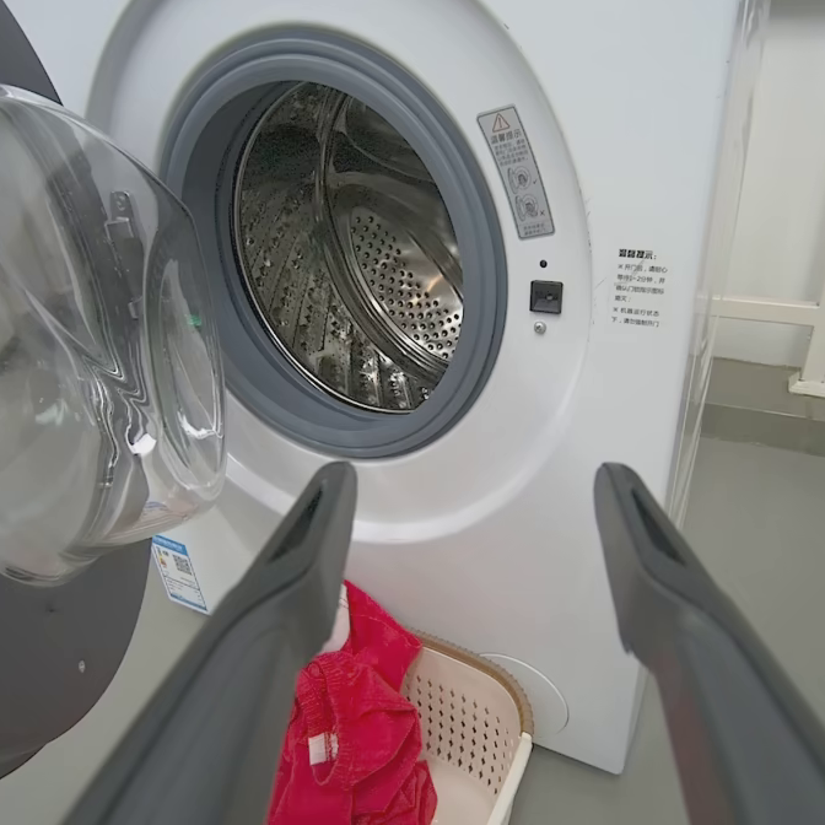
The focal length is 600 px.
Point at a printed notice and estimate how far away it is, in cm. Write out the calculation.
Pixel: (497, 123)
Endpoints: (496, 110), (540, 236)
Span in pixels = sqrt((540 - 496)^2 + (236 - 110)^2) = 133 px
Physical span ≈ 9.0 cm
Distance from the camera = focal length * physical span / span in pixels = 600 * 9.0 / 133 = 40.6 cm
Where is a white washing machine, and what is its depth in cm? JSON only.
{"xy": [437, 102], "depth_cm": 43.4}
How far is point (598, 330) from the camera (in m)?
0.42
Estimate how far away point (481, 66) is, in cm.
40.4
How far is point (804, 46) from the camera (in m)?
1.15
